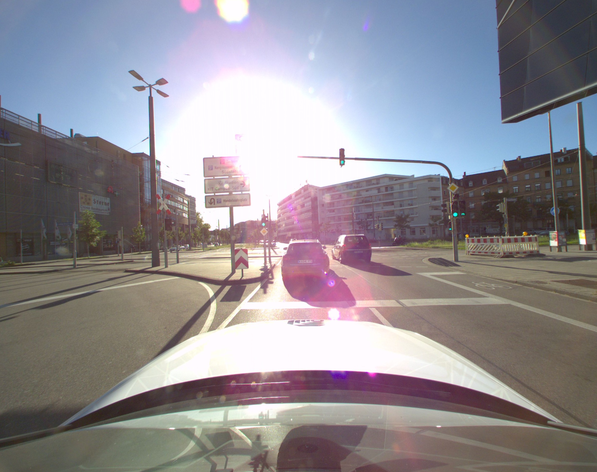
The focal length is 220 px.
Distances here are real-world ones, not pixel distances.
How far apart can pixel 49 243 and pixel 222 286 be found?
5404 centimetres

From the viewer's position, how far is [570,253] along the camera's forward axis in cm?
1188

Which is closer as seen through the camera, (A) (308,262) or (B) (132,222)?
(A) (308,262)

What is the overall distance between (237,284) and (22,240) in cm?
5108

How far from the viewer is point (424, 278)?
7.74 m

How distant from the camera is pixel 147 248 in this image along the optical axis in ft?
220

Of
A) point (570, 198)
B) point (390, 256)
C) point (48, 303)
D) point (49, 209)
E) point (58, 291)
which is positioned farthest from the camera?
point (570, 198)

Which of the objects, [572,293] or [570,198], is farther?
[570,198]

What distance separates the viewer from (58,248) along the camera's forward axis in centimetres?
4160

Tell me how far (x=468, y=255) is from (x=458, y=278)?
7717 mm

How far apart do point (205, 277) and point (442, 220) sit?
6032 centimetres

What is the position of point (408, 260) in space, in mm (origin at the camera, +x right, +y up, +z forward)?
(6129, -1450, 12895)

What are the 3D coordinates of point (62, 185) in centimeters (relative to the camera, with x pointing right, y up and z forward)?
(-4532, 907, 4209)

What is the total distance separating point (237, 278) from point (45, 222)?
53040 millimetres

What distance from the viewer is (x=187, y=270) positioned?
38.7ft

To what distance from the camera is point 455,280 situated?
7308 mm

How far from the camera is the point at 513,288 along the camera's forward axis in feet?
19.7

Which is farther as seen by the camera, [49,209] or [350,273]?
[49,209]

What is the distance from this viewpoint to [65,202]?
42.5m

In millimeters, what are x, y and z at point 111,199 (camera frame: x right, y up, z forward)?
(-45150, 8203, 52667)

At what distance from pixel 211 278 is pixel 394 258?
1077 cm

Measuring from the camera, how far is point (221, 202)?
9.62 metres

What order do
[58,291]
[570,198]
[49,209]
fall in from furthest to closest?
[570,198], [49,209], [58,291]
